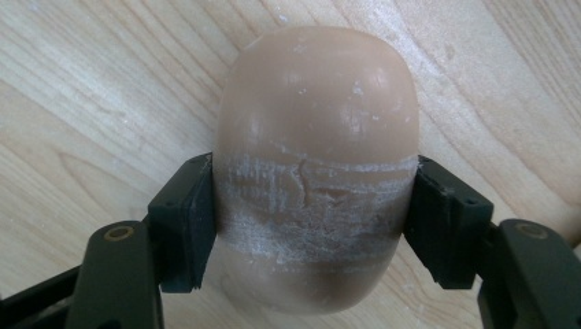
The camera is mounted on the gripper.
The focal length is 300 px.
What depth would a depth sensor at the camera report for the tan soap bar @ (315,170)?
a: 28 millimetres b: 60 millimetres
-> b: 60 millimetres
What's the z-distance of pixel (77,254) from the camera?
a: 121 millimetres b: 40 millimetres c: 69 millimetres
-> a: 121 millimetres
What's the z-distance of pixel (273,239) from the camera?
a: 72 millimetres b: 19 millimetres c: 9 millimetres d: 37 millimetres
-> a: 72 millimetres
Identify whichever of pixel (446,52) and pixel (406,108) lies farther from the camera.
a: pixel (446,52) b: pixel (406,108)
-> a: pixel (446,52)
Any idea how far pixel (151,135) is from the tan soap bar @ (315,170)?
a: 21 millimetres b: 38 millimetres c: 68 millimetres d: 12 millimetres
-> c: 68 millimetres
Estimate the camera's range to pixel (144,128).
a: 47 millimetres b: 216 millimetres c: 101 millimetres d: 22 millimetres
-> c: 101 millimetres
